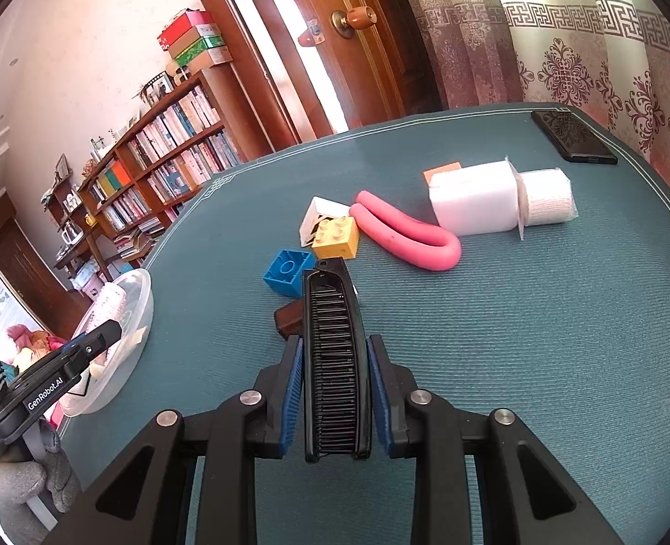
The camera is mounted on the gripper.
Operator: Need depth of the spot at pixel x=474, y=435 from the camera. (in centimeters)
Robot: 6.3 cm
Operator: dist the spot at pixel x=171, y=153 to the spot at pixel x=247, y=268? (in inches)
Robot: 53.5 in
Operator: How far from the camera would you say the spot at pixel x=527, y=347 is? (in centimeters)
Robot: 12.5 cm
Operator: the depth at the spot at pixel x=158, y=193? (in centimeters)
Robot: 143.5 cm
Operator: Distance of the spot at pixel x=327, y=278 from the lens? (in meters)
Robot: 0.140 m
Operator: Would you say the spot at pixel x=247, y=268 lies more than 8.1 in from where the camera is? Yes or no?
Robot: yes
